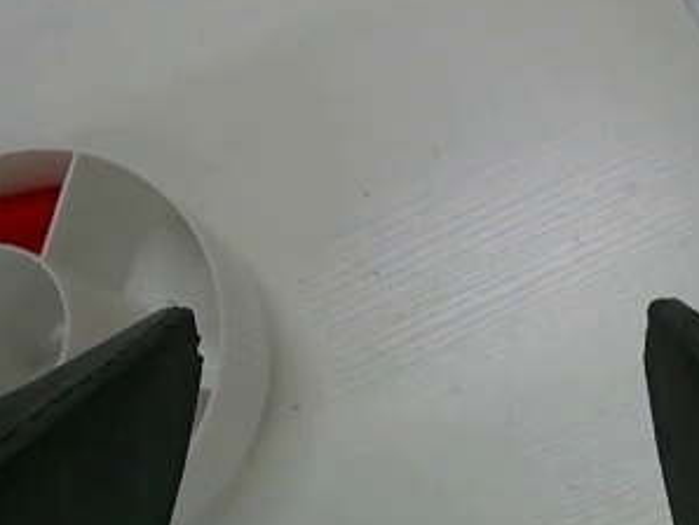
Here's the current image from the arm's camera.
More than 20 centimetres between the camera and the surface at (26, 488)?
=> No
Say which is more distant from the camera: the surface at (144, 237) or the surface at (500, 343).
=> surface at (500, 343)
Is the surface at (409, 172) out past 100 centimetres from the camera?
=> No
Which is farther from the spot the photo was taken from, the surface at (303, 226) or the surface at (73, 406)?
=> surface at (303, 226)
